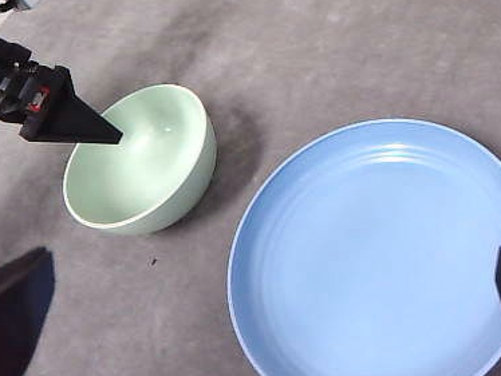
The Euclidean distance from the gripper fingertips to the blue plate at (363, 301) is 28.1 cm.
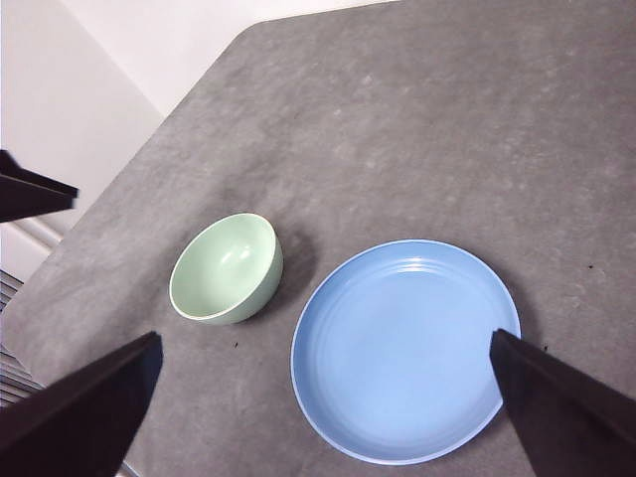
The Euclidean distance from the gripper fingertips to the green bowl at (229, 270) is 44.9 cm.
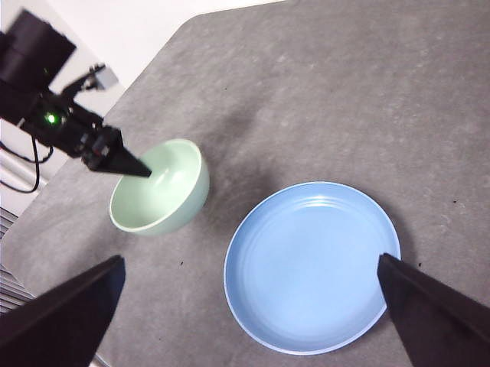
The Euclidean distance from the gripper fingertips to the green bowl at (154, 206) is 38.5 cm.
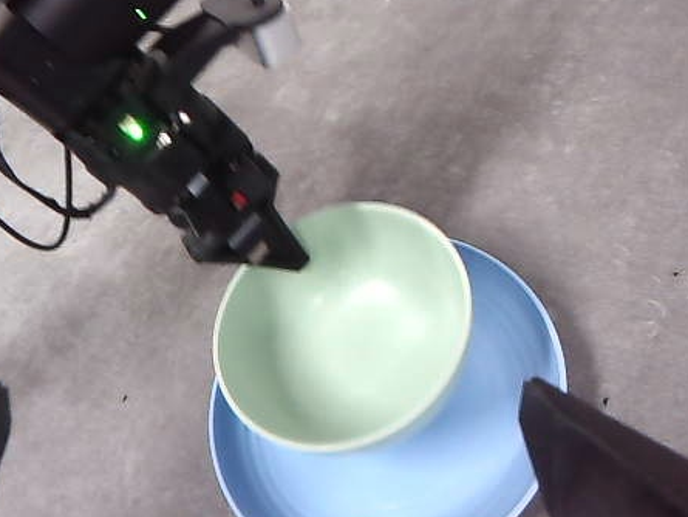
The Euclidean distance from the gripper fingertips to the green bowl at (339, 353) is 27.8 cm.
